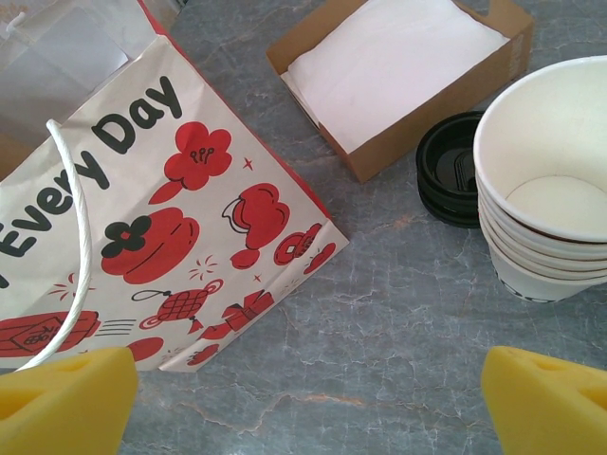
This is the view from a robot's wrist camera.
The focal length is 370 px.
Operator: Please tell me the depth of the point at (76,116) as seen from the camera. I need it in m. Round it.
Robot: Estimated at 0.16m.
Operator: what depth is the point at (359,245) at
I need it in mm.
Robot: 369mm from the camera.
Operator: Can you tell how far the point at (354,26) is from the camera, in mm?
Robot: It's roughly 461mm from the lens.
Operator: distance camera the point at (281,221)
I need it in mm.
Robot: I'd say 285mm.
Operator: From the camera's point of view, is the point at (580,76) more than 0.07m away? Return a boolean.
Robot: True
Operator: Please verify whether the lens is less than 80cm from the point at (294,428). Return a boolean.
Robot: True
